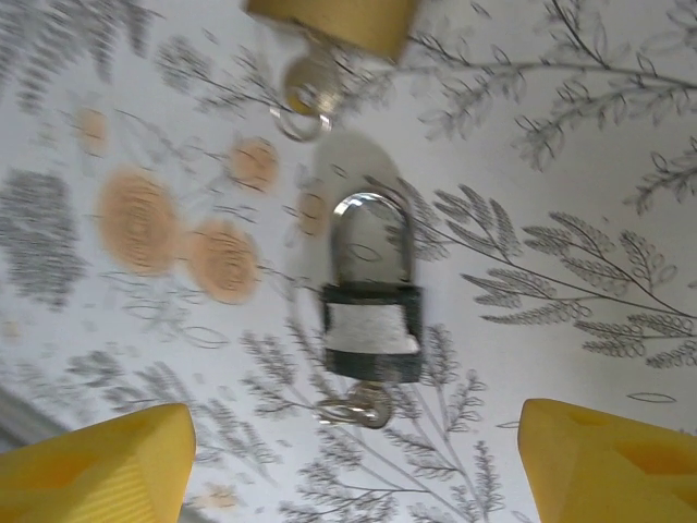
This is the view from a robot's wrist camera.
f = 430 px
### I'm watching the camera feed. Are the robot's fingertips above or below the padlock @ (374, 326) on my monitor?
Below

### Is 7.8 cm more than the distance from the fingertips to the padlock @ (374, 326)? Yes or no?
Yes

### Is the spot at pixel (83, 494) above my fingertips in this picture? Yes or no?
No

